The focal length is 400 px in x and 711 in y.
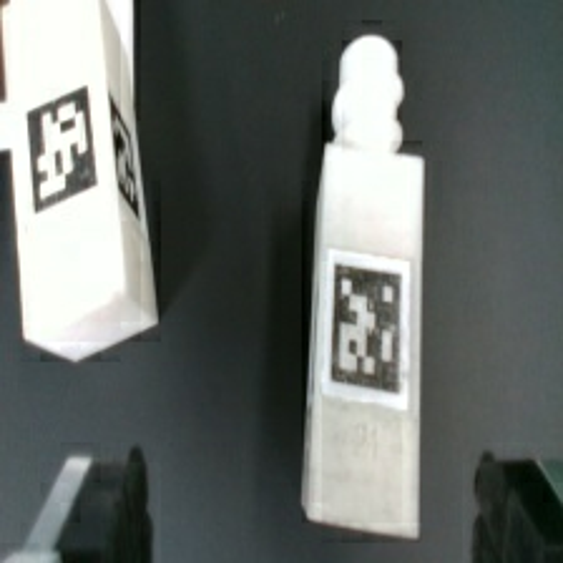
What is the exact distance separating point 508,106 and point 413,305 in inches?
3.08

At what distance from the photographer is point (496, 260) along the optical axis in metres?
0.149

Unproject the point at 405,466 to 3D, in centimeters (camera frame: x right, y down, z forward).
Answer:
(3.3, 2.9, 11.0)

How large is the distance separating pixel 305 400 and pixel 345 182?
4.8 cm

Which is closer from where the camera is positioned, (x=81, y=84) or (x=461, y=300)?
(x=81, y=84)

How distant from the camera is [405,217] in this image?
11.9cm

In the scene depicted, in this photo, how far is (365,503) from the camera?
0.354ft

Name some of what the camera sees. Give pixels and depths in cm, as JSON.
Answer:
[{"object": "dark table", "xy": [240, 378], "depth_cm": 14.2}, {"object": "leg", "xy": [368, 315], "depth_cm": 11.5}]

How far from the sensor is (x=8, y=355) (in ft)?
0.465

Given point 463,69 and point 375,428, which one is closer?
point 375,428

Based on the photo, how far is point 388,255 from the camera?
11.8cm

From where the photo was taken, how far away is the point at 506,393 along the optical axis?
143mm

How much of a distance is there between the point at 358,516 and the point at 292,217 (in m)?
0.067

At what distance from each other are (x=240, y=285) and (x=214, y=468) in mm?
38

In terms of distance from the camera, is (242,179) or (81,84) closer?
(81,84)

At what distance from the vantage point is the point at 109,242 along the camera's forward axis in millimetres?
117

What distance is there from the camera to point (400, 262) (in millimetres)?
117

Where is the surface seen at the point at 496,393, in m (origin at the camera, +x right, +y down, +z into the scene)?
(0.075, 0.023, 0.143)
